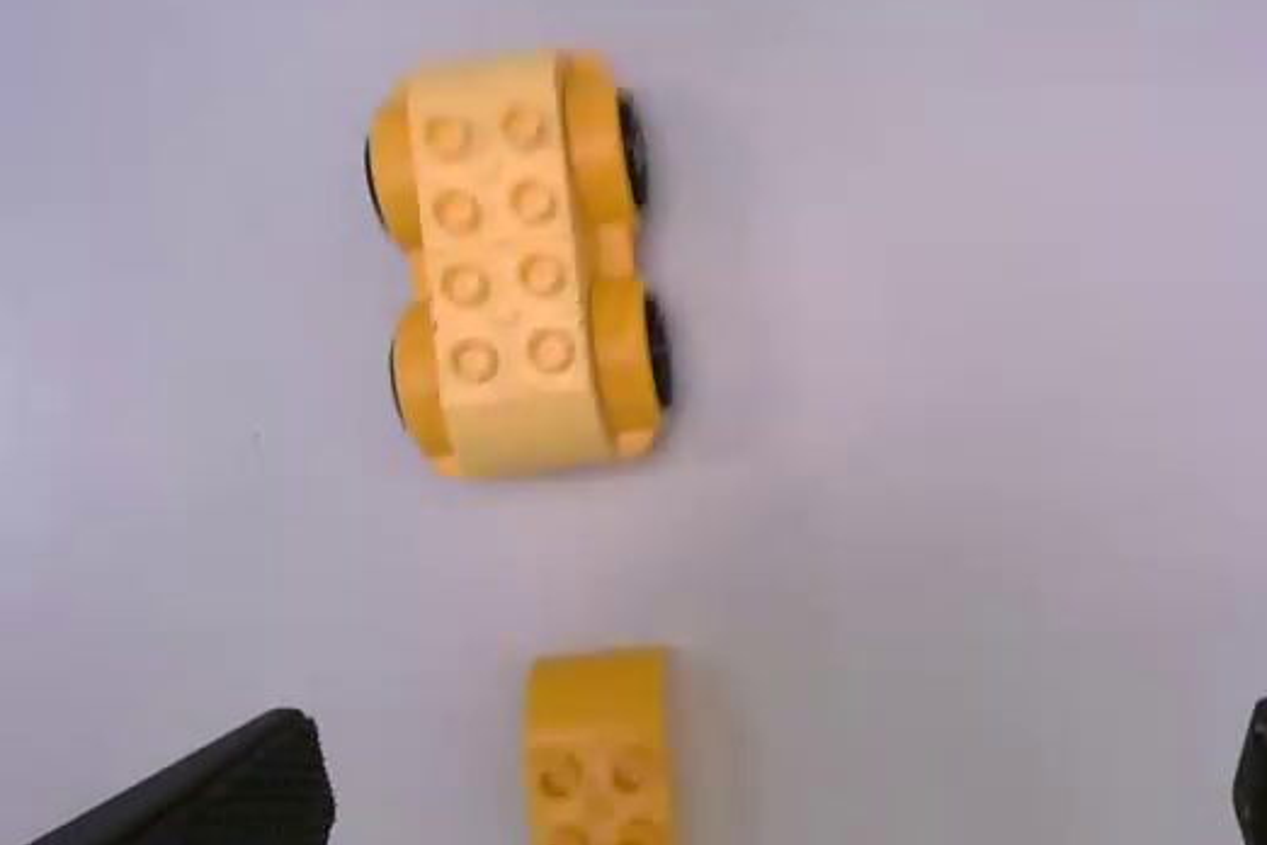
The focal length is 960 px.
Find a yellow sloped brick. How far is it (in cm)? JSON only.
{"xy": [605, 787], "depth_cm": 20.8}
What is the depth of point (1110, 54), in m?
0.25
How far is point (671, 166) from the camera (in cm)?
24.2
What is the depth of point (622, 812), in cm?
21.0
